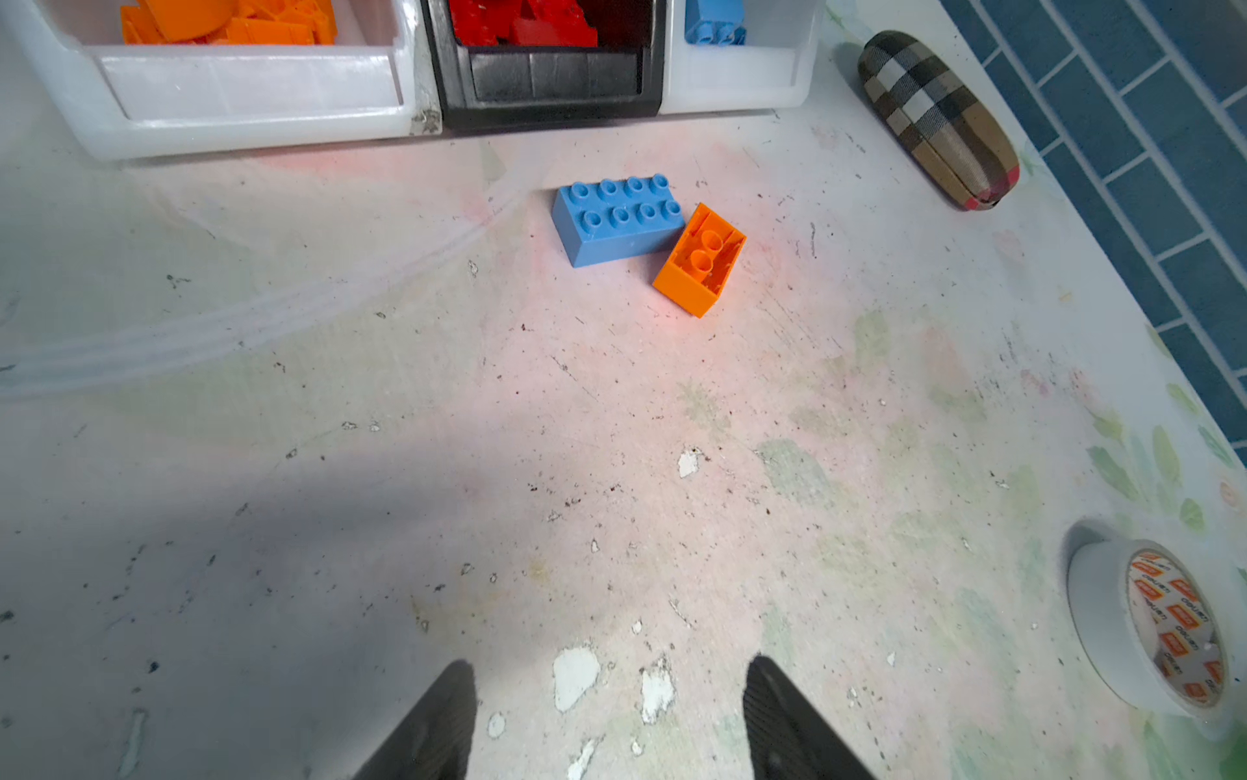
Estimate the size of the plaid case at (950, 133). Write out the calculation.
Real size ≈ 15.8 cm
Edge pixels: (867, 42), (1005, 193)
Apparent size = √((1005 − 867)² + (193 − 42)²) = 205 px
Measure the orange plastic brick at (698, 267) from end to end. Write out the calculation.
Real size ≈ 5.4 cm
Edge pixels: (678, 304), (726, 221)
Apparent size = √((726 − 678)² + (304 − 221)²) = 96 px
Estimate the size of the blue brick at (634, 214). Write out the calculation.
Real size ≈ 6.7 cm
Edge pixels: (557, 228), (679, 206)
Apparent size = √((679 − 557)² + (228 − 206)²) = 124 px
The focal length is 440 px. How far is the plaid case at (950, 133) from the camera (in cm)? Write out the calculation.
Distance from the camera = focal length × real size ÷ apparent size = 440 × 15.8 ÷ 205 = 33.9 cm
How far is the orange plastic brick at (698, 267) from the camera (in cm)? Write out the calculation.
Distance from the camera = focal length × real size ÷ apparent size = 440 × 5.4 ÷ 96 = 24.8 cm
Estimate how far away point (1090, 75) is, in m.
0.454
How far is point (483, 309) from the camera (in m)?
0.204
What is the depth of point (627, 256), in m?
0.240
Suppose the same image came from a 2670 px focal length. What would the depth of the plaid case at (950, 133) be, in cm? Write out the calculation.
Distance from the camera = focal length × real size ÷ apparent size = 2670 × 15.8 ÷ 205 = 205.8 cm
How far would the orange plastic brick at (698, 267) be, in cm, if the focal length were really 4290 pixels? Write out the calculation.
Distance from the camera = focal length × real size ÷ apparent size = 4290 × 5.4 ÷ 96 = 241.3 cm
